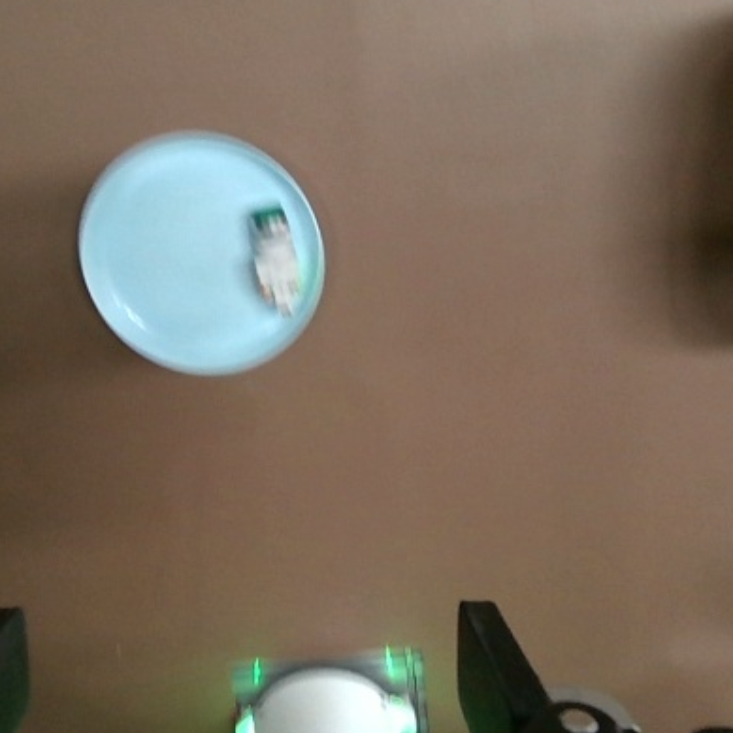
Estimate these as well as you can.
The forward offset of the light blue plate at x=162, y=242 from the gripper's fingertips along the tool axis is 40.9 centimeters.
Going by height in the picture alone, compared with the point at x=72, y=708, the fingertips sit higher.
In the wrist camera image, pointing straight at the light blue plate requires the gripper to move up.
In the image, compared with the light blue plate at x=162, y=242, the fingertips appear lower.
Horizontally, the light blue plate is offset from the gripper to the left.
